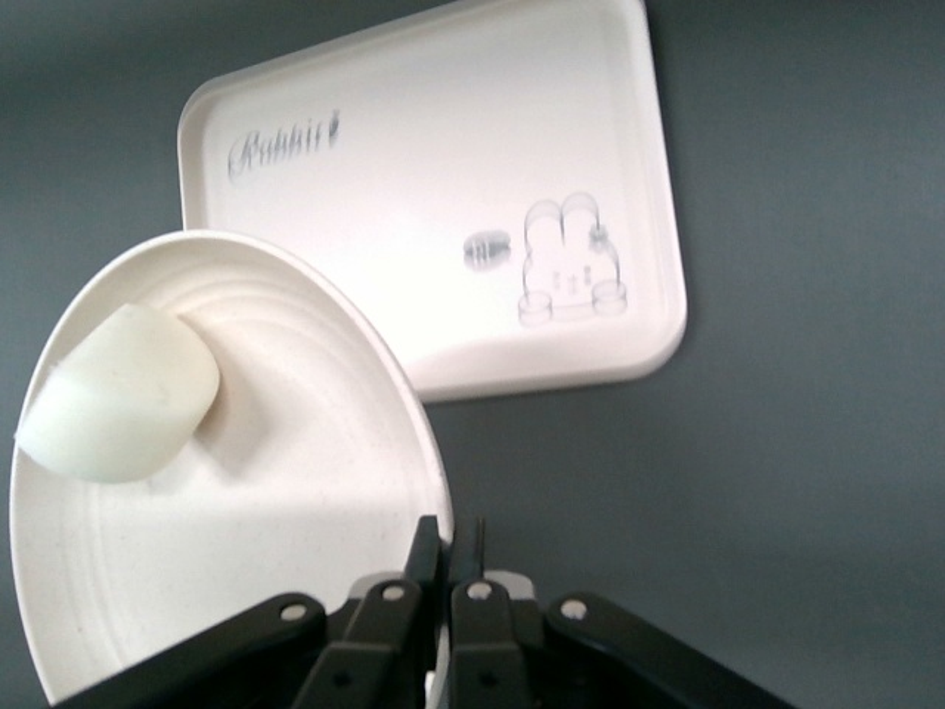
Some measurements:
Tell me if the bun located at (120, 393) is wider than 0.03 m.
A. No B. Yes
B
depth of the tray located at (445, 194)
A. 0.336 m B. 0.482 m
A
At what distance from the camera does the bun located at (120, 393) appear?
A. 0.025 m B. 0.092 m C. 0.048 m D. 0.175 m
D
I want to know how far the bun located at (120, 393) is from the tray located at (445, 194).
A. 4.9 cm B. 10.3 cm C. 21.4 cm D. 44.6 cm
C
